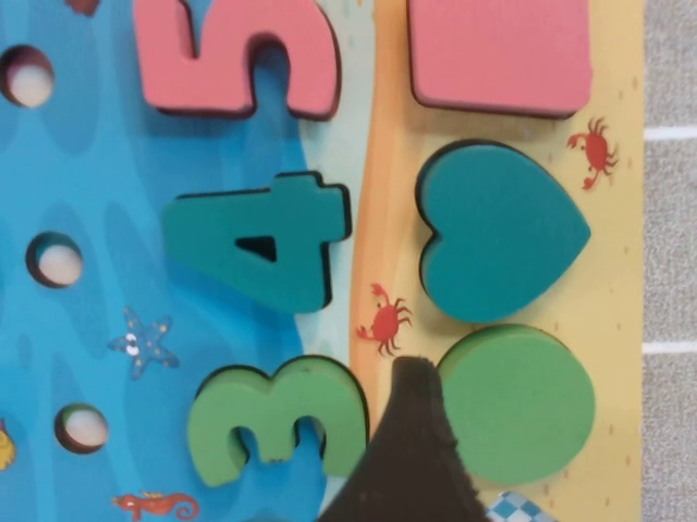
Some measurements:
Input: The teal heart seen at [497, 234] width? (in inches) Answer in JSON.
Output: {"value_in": 1.4}
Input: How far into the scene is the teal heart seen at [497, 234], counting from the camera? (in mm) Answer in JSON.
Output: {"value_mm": 134}
